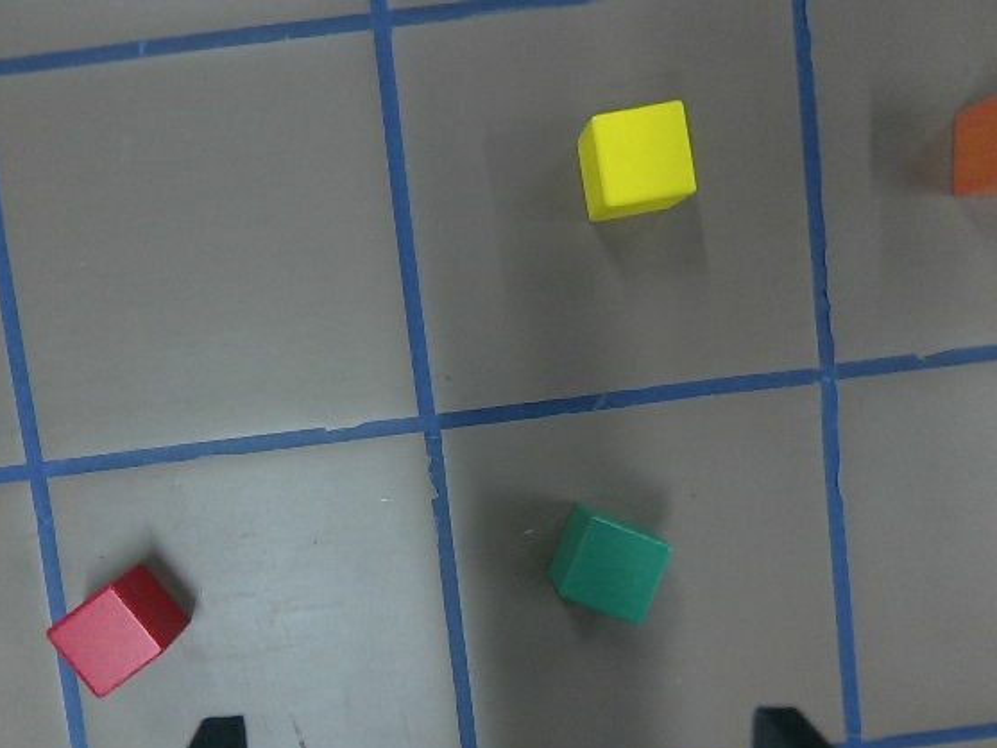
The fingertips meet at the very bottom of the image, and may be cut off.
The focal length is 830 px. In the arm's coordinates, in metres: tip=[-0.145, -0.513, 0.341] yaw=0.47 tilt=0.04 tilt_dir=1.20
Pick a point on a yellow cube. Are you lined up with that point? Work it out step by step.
Yellow cube: at (636, 165)
Where the gripper would land: (436, 480)
Offset right in the picture ≈ 0.109 m
Offset up in the picture ≈ 0.172 m
Picture right, in the arm's axes = (cos(yaw), sin(yaw)) = (cos(0.47), sin(0.47)) = (0.892, 0.453)
Picture up, in the arm's axes = (-sin(yaw), cos(yaw)) = (-0.453, 0.892)
Move = offset right × picture right + offset up × picture up = 0.109 × (0.892, 0.453) + 0.172 × (-0.453, 0.892) = (0.019, 0.203) m
Goal = tip + move = (-0.145, -0.513) + (0.019, 0.203) = (-0.126, -0.310) m
Length of the move = √(0.019² + 0.203²) = 0.204 m
Lined up (within 0.02 m)? 0.204 ≥ 0.02, so no
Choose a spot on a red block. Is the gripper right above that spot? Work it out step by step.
Red block: at (124, 627)
Where the gripper would land: (436, 480)
Offset right in the picture ≈ -0.175 m
Offset up in the picture ≈ -0.070 m
Picture right, in the arm's axes = (cos(yaw), sin(yaw)) = (cos(0.47), sin(0.47)) = (0.892, 0.453)
Picture up, in the arm's axes = (-sin(yaw), cos(yaw)) = (-0.453, 0.892)
Move = offset right × picture right + offset up × picture up = -0.175 × (0.892, 0.453) + (-0.070) × (-0.453, 0.892) = (-0.124, -0.142) m
Goal = tip + move = (-0.145, -0.513) + (-0.124, -0.142) = (-0.269, -0.655) m
Length of the move = √((-0.124)² + (-0.142)²) = 0.189 m
Lined up (within 0.02 m)? 0.189 ≥ 0.02, so no
